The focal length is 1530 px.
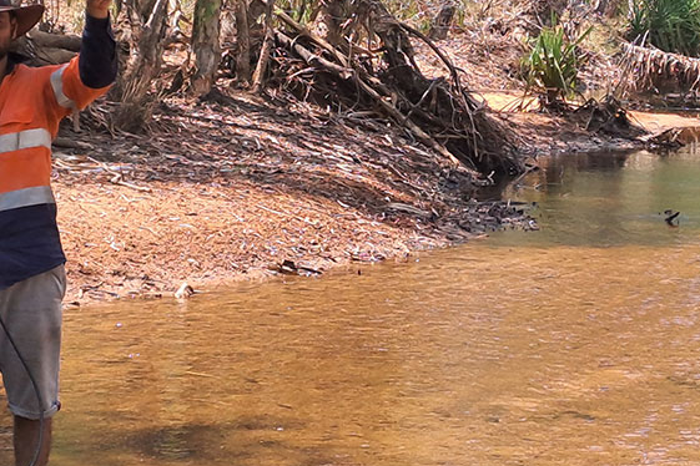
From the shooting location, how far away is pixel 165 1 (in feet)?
45.9

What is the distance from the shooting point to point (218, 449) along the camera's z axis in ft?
21.8

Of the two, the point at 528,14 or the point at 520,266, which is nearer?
the point at 520,266

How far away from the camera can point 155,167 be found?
1326 cm

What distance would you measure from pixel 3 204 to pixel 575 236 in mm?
8993

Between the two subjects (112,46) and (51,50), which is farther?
(51,50)

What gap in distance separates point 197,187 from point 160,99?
247cm

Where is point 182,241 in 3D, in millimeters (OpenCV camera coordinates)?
(-1241, 60, 11441)

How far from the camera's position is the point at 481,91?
976 inches

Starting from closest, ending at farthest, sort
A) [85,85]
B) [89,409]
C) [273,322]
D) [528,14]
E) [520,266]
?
[85,85], [89,409], [273,322], [520,266], [528,14]

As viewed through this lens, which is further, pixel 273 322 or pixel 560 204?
pixel 560 204

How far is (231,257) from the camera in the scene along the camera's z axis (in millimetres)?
11421

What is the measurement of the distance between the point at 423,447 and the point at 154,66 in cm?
795

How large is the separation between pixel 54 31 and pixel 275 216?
3.93 metres

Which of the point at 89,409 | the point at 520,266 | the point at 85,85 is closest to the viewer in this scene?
the point at 85,85

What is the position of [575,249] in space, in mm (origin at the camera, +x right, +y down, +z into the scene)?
(1902, 142, 12838)

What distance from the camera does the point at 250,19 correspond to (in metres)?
16.7

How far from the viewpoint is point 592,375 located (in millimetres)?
8264

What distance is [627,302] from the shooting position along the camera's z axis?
34.3 ft

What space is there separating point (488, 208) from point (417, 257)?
2.70 metres

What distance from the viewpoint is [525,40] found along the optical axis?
2810 cm

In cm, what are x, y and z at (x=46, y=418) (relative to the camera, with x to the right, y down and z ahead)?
(-106, 65, 539)

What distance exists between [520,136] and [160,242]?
10.9 metres
